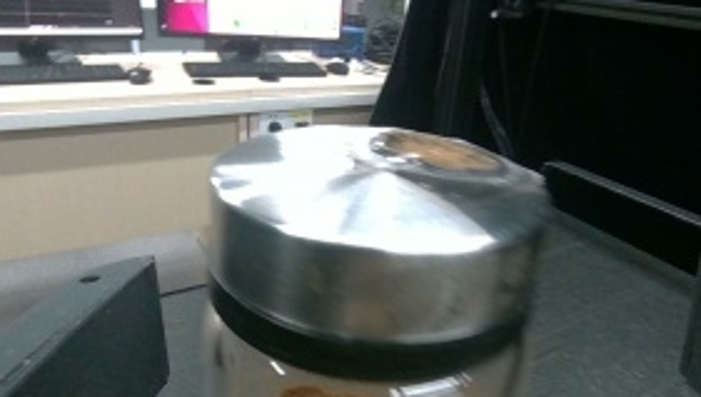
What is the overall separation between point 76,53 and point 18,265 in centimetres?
69.8

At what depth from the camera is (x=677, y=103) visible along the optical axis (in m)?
1.018

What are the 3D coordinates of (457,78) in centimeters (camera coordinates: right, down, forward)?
(25.9, -28.6, 130.3)

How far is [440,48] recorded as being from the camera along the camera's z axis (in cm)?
135.1

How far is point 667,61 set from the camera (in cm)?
102.5

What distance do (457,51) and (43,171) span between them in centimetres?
106.1

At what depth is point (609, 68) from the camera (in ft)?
3.695

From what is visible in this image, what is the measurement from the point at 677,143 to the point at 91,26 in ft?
5.362

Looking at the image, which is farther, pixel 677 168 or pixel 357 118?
pixel 357 118

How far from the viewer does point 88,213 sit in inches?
58.38

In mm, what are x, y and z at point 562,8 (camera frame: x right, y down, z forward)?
(467, -416, 1186)

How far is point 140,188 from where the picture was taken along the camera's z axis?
152.6 cm

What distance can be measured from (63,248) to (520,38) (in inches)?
51.36

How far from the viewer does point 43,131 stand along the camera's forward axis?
4.454 ft

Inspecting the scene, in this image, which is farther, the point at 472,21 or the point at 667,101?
the point at 472,21

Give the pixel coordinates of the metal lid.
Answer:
(375,240)

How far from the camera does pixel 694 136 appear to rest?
991 mm

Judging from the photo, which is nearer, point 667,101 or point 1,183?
point 667,101
